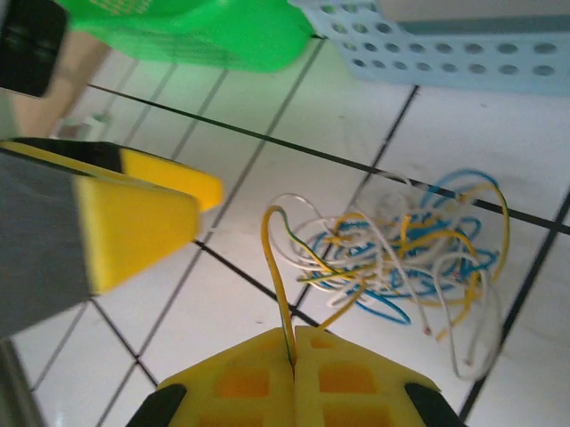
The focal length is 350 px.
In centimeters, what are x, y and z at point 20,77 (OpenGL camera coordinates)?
(-11.4, 6.0, -15.0)

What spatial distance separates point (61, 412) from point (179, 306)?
0.145 meters

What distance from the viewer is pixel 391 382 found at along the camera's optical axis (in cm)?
6.3

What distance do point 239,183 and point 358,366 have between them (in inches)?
8.82

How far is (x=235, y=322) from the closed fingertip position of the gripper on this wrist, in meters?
0.149

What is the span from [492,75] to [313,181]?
11.9cm

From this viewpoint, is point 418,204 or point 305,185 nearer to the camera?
point 418,204

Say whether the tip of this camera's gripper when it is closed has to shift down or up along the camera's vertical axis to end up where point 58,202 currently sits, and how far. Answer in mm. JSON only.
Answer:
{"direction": "up", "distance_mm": 38}

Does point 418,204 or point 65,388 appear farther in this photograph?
point 65,388

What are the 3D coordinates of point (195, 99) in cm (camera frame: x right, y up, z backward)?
(-9.2, 12.1, -36.0)

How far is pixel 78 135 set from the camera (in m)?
0.423

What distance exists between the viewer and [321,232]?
22.4 cm

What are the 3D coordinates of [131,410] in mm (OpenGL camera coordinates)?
(-111, -140, -252)

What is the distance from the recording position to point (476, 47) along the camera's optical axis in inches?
6.66

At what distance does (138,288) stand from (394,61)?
0.260 m

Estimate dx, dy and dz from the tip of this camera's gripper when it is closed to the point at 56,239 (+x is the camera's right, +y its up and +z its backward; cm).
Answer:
(-6.4, 2.8, -0.2)

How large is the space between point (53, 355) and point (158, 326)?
0.461ft

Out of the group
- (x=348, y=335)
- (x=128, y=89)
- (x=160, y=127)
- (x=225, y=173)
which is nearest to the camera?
(x=348, y=335)

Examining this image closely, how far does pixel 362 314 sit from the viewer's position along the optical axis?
192mm

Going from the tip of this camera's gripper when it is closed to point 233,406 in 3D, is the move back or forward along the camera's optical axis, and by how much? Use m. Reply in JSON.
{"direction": "back", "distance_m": 0.035}

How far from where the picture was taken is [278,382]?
0.210 ft

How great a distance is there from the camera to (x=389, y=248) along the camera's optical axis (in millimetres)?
183

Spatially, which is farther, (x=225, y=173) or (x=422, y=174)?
(x=225, y=173)

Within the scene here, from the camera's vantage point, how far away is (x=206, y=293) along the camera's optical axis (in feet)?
0.843

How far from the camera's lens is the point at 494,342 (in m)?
0.156

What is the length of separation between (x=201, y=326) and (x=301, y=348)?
18.8 centimetres

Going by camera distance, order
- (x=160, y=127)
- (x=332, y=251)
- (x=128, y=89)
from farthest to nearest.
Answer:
(x=128, y=89)
(x=160, y=127)
(x=332, y=251)
